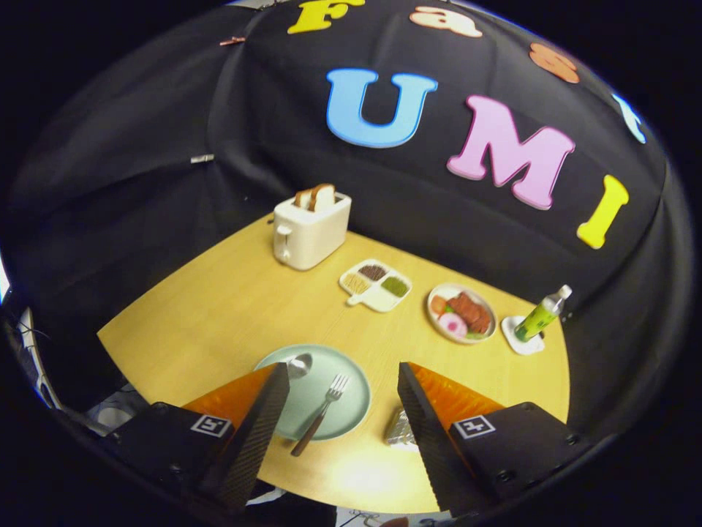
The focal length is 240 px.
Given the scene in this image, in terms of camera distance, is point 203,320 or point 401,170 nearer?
point 203,320

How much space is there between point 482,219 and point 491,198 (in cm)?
8.3

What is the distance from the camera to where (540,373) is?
0.40m

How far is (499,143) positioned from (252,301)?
81.7 cm

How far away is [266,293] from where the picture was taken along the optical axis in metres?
0.55

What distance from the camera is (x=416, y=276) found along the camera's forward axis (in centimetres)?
70.2

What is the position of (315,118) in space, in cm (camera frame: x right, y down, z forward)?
(-11.6, -55.4, 65.0)

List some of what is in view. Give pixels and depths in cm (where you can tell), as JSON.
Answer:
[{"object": "spoon", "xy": [299, 364], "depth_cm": 39.3}, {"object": "wire cutlery holder", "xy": [400, 430]}, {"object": "pale green plate", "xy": [344, 417], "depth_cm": 31.4}, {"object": "green bottle", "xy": [540, 315], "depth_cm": 42.3}, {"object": "white toaster", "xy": [309, 233], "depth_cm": 56.4}]

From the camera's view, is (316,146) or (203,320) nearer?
(203,320)

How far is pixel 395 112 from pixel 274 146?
1.526 feet

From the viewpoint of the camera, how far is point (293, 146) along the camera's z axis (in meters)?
0.75

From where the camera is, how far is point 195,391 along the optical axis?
0.30m

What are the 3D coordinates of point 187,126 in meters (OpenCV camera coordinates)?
(-0.652, -0.640, 0.631)

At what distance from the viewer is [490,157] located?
54.0 cm

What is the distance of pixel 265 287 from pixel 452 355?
47.9 cm

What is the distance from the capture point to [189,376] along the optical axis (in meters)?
0.32

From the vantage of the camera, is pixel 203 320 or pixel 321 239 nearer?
pixel 203 320

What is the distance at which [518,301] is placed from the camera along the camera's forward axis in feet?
2.13
